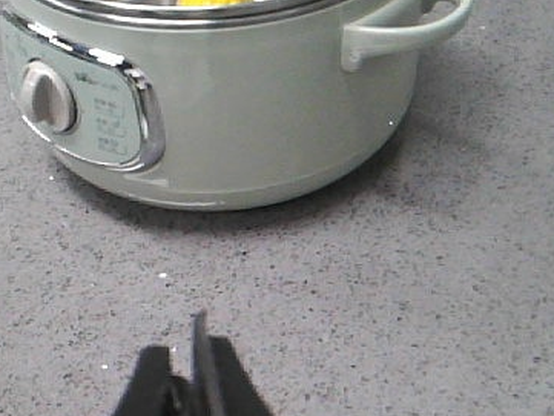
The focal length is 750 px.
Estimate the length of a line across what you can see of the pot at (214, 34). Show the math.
Actual span: about 22.9 cm
Edge pixels: (2, 26), (461, 26)
Apparent span = 461 - 2 = 459 px
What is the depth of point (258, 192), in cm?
40.2
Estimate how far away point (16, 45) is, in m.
0.401
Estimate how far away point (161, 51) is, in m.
0.346
